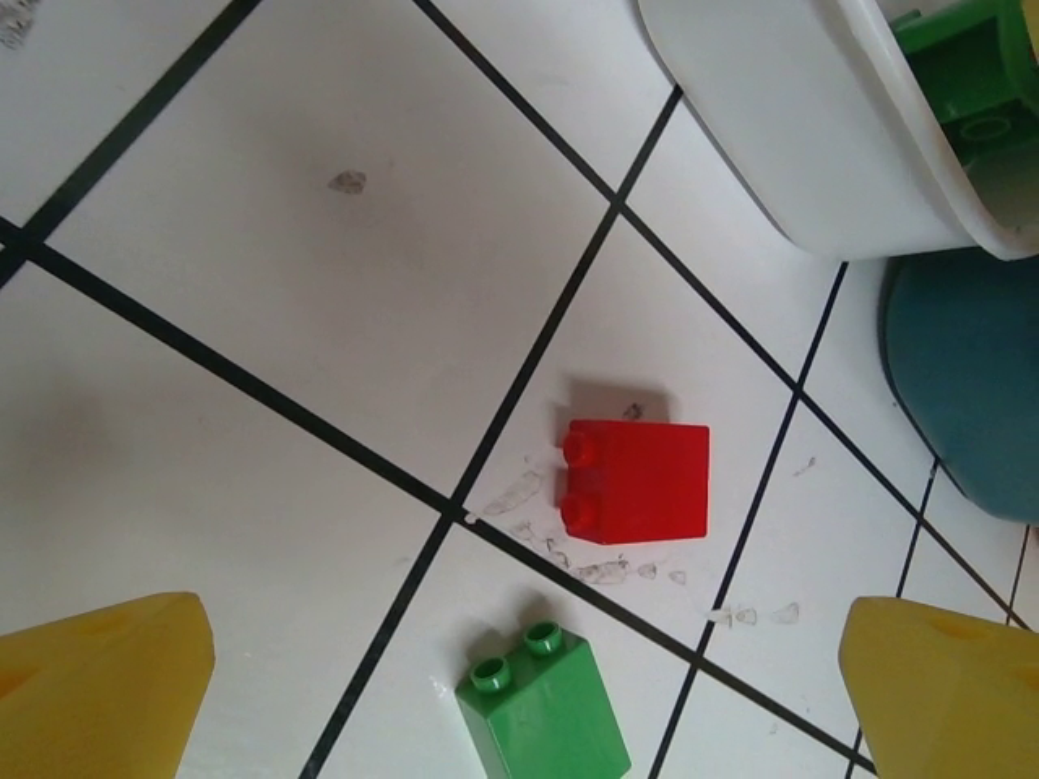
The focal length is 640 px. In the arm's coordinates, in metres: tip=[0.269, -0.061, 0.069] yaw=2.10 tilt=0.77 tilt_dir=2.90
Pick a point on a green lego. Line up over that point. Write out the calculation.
Green lego: at (544, 711)
Where the gripper would land: (372, 558)
Gap right in the image ≈ 0.037 m
Gap up in the image ≈ -0.036 m
Image right, in the arm's axes = (cos(yaw), sin(yaw)) = (cos(2.10), sin(2.10)) = (-0.505, 0.863)
Image up, in the arm's axes = (-sin(yaw), cos(yaw)) = (-0.863, -0.505)
Move = gap right × image right + gap up × image up = 0.037 × (-0.505, 0.863) + (-0.036) × (-0.863, -0.505) = (0.012, 0.050) m
Goal = tip + move = (0.269, -0.061) + (0.012, 0.050) = (0.281, -0.011) m
Distance to move = √(0.012² + 0.050²) = 0.051 m
Lined up before moving (within 0.02 m)? 0.051 ≥ 0.02, so no
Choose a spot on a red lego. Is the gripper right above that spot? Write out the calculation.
Red lego: at (637, 481)
Where the gripper would land: (372, 558)
Gap right in the image ≈ 0.065 m
Gap up in the image ≈ 0.016 m
Image right, in the arm's axes = (cos(yaw), sin(yaw)) = (cos(2.10), sin(2.10)) = (-0.505, 0.863)
Image up, in the arm's axes = (-sin(yaw), cos(yaw)) = (-0.863, -0.505)
Move = gap right × image right + gap up × image up = 0.065 × (-0.505, 0.863) + 0.016 × (-0.863, -0.505) = (-0.047, 0.048) m
Goal = tip + move = (0.269, -0.061) + (-0.047, 0.048) = (0.222, -0.013) m
Distance to move = √((-0.047)² + 0.048²) = 0.067 m
Lined up (within 0.02 m)? 0.067 ≥ 0.02, so no
